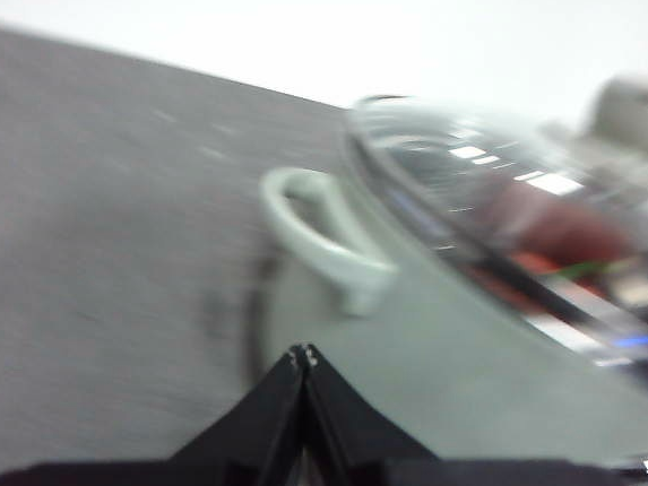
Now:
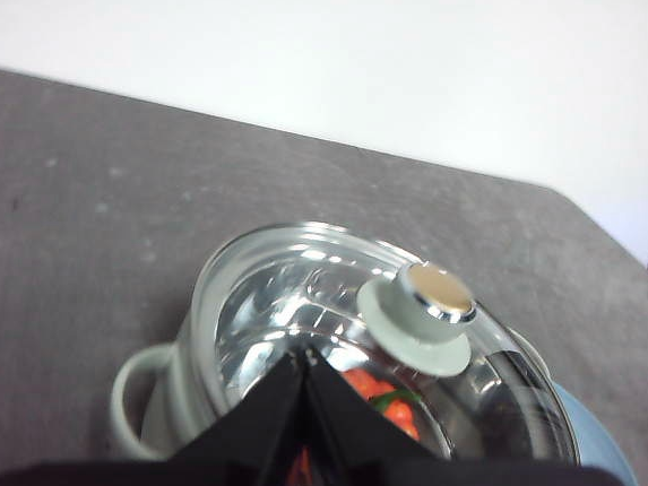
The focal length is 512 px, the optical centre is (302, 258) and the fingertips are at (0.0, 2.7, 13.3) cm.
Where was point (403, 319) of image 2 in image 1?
[619, 132]
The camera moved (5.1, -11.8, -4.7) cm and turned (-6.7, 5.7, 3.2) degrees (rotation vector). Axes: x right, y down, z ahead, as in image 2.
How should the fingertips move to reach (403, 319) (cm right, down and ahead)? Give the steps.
In image 1: (619, 132)
Lens distortion: small
Without the rotation = (619, 132) rotated by (6.7, -5.7, -3.2) degrees = (554, 59)
Shift in y = 59 - 319 = -260 px
Pixels from centre = 59 - 258 = -199 px
Depth = (focal length * move down - pixels from centre * move ahead) / shift = (512 * (-11.8) - (-199) * (-4.7)) / (-260) = (-6041.6 - 935.3) / (-260) = -6976.9 / (-260) = 26.8 cm
Right of the camera = (x - centre x) * depth / focal length = (403 - 302) * 26.8 / 512 = 5.3 cm
Down from the camera = (y - centre y) * depth / focal length = (319 - 258) * 26.8 / 512 = 3.2 cm
Offset = (right, down, depth) - fingertips = (5.3, 3.2, 26.8) - (0.0, 2.7, 13.3) = (5.3, 0.5, 13.5) cm
Is that point where the fingertips would close? no
